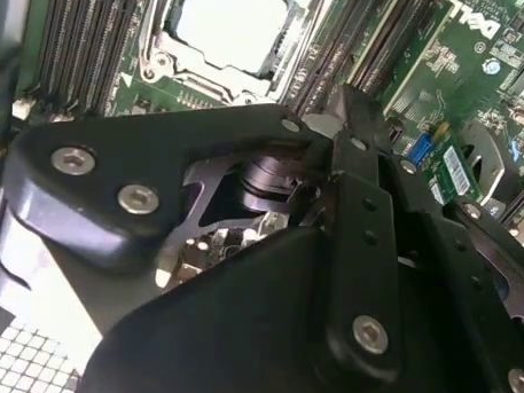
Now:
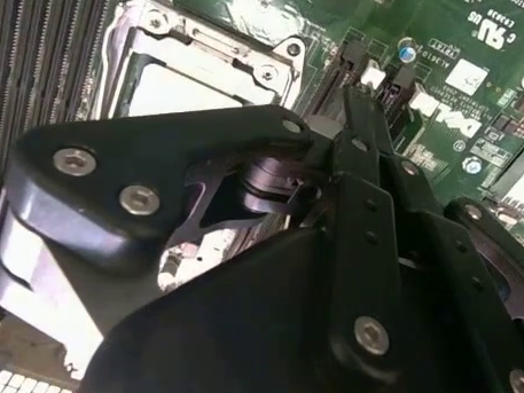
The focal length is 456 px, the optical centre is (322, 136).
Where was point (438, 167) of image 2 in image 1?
[460, 70]
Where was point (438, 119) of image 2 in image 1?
[461, 21]
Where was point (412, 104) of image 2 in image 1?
out of view
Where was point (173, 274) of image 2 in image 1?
hidden
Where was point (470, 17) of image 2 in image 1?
out of view
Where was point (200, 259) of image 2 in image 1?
hidden
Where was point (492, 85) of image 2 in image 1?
out of view
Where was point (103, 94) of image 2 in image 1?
out of view
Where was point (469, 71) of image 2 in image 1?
out of view
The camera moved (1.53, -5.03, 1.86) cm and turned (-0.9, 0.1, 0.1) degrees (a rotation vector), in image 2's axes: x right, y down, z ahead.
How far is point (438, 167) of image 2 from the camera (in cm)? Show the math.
Match in image 1: (460, 70)
Lens distortion: small
With the camera's turn undone = (460, 70) rotated by (0.9, -0.1, -0.1) degrees = (459, 62)
Disparity in y = 62 - 167 = -105 px
Pixels from centre = 62 - 136 = -74 px
Depth = (focal length * move down - pixels from centre * move ahead) / disparity = (456 * (-5.03) - (-74) * 1.86) / (-105) = (-2293.68 - (-137.64)) / (-105) = -2156.04 / (-105) = 20.5 cm
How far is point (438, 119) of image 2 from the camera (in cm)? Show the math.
Match in image 1: (461, 21)
Lens distortion: small
With the camera's turn undone = (461, 21) rotated by (0.9, -0.1, -0.1) degrees = (460, 13)
Disparity in y = 13 - 119 = -106 px
Pixels from centre = 13 - 136 = -123 px
Depth = (focal length * move down - pixels from centre * move ahead) / disparity = (456 * (-5.03) - (-123) * 1.86) / (-106) = (-2293.68 - (-228.78)) / (-106) = -2064.9 / (-106) = 19.5 cm
